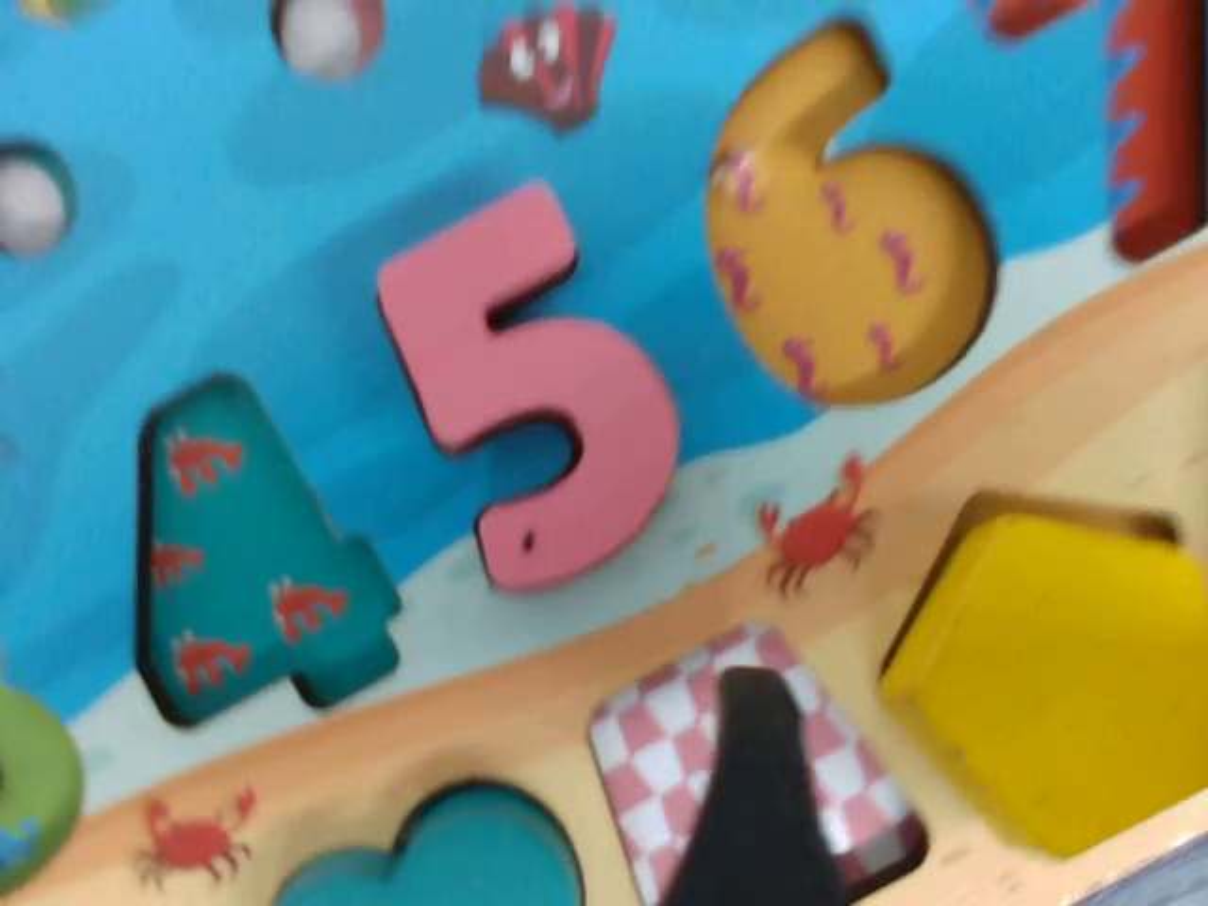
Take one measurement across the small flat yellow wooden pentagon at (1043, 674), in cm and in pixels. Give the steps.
Actual span ≈ 3.7 cm
Edge pixels: (1043, 499), (1043, 850)
Span in pixels = 850 - 499 = 351 px
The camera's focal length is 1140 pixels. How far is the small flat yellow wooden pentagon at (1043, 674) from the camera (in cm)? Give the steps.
Depth = focal length * actual span / span in pixels = 1140 * 3.7 / 351 = 12.0 cm
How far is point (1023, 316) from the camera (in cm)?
12.8
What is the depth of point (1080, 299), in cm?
12.8
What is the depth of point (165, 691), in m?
0.13
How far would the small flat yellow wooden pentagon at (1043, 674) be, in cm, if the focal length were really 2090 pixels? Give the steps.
Depth = focal length * actual span / span in pixels = 2090 * 3.7 / 351 = 22.0 cm
